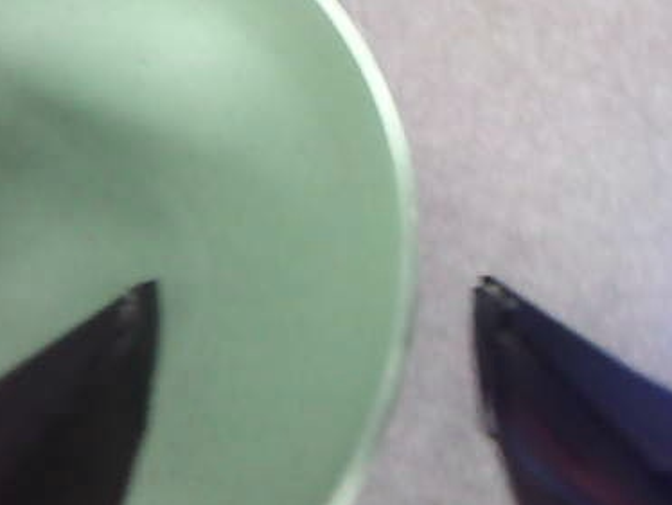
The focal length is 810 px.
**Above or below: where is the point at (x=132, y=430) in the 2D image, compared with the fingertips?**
below

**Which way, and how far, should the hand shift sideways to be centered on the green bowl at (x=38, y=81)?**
7.3 cm left

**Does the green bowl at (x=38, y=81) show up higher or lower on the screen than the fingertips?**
higher

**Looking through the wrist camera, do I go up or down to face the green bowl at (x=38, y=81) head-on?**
up

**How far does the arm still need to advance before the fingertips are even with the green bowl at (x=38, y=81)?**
9.2 cm

